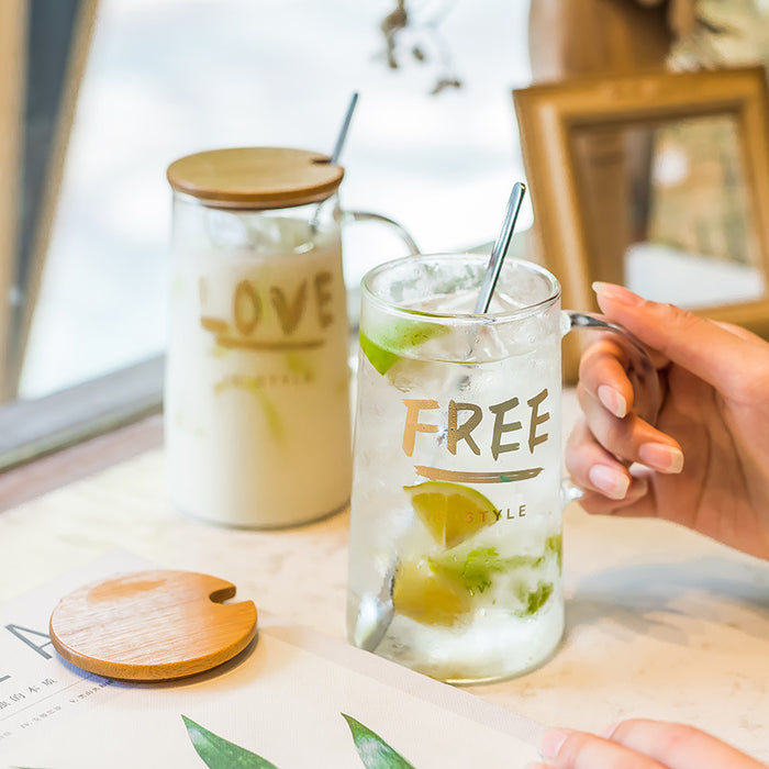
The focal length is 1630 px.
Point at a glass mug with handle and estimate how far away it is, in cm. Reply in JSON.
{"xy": [463, 465], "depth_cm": 57.3}
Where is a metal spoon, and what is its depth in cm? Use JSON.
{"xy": [382, 603], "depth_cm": 60.3}
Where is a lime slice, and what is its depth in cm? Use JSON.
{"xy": [450, 510], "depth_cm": 57.8}
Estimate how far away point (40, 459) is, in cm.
81.1
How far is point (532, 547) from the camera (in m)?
0.593
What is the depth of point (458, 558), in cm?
58.2
